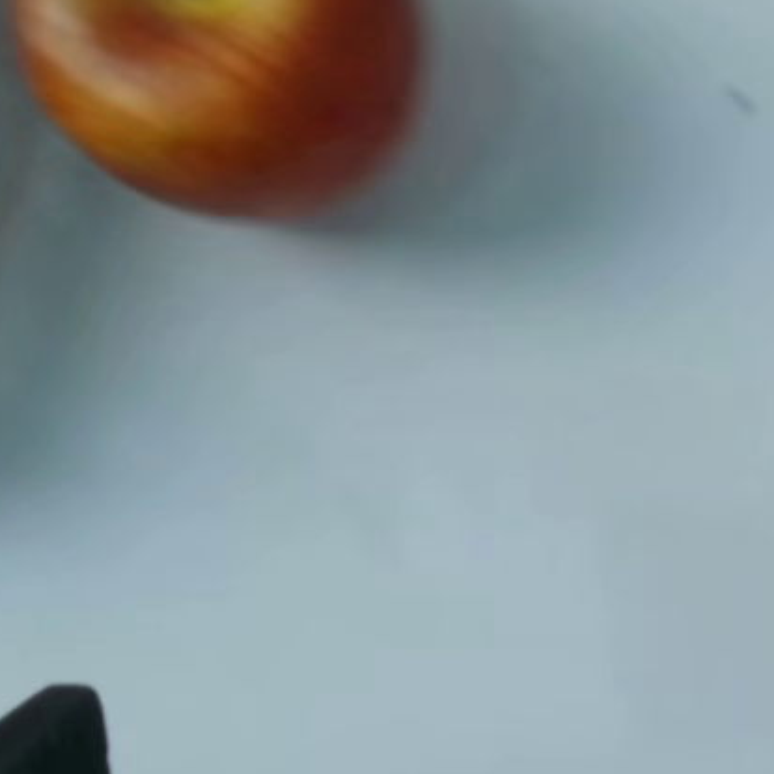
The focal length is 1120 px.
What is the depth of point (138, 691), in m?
0.28
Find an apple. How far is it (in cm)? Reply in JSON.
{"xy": [217, 81], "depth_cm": 20.3}
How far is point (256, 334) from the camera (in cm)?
27.5
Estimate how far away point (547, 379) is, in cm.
27.2
